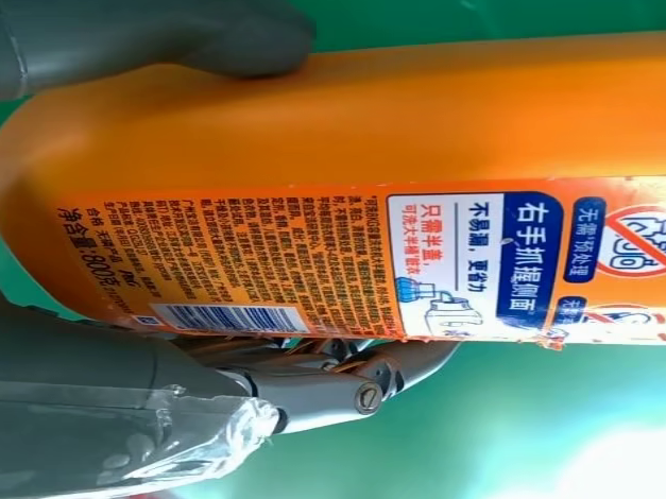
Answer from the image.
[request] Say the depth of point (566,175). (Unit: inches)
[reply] 3 inches from the camera.
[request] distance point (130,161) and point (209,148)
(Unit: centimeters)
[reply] My estimate is 2 centimeters.
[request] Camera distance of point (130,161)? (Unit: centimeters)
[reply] Looks like 11 centimeters.
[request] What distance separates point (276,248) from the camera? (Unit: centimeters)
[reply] Roughly 11 centimeters from the viewpoint.
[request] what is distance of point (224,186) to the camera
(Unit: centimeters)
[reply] 10 centimeters.
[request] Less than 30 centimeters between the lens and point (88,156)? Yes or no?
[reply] Yes
